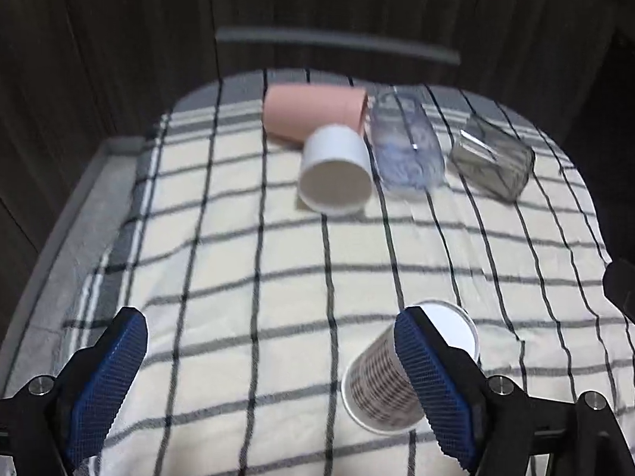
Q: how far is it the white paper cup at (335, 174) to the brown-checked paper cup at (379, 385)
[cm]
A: 18.5 cm.
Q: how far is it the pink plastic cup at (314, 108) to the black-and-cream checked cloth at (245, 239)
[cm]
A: 15.4 cm.
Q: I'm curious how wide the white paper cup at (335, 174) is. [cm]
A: 6.2 cm.
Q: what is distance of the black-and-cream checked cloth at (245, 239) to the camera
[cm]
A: 33.1 cm.
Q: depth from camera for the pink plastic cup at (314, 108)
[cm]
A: 36.8 cm.
